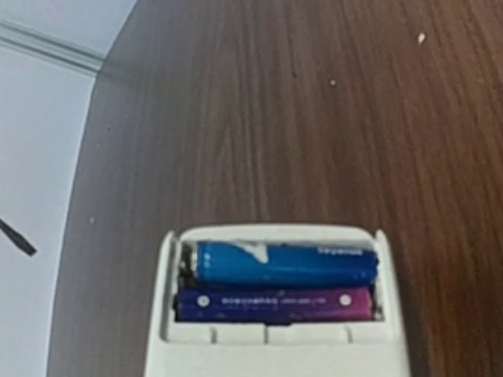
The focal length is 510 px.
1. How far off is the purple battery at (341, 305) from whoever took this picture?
Close to 0.107 m.
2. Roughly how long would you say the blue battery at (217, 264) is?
Around 0.042 m, longest side.
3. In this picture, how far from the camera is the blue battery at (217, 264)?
About 0.112 m.
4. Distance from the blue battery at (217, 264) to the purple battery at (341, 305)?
Estimated: 0.029 m.
